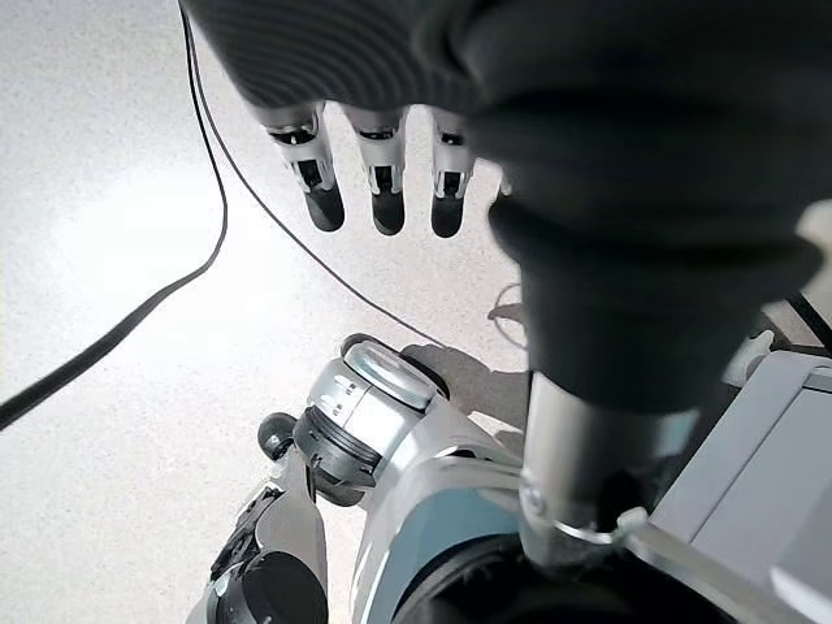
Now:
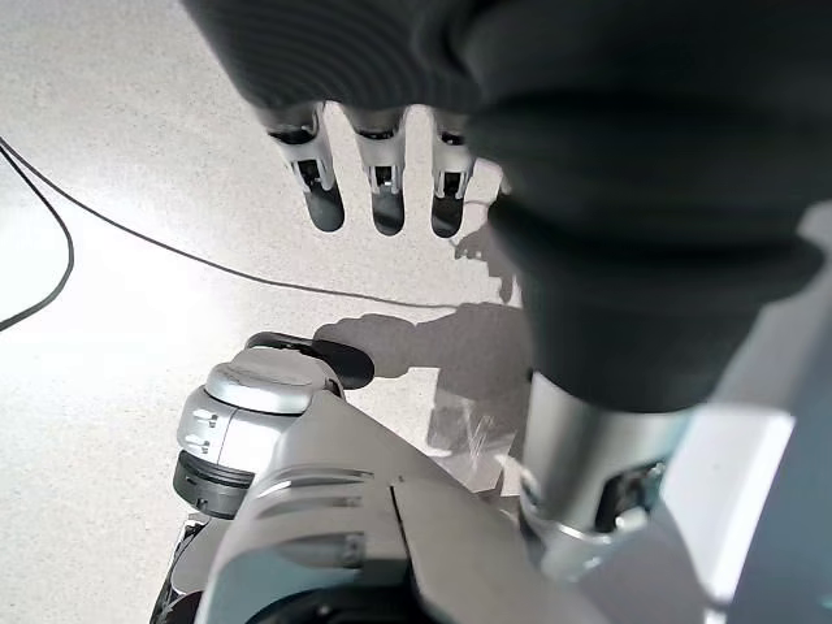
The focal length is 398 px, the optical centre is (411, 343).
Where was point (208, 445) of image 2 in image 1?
[340, 408]
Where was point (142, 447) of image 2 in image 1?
[229, 404]
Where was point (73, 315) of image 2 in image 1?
[218, 273]
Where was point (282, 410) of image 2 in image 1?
[407, 400]
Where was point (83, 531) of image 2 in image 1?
[154, 463]
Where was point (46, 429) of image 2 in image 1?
[160, 362]
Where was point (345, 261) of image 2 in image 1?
[453, 293]
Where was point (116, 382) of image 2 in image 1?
[230, 340]
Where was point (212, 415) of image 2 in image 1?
[351, 384]
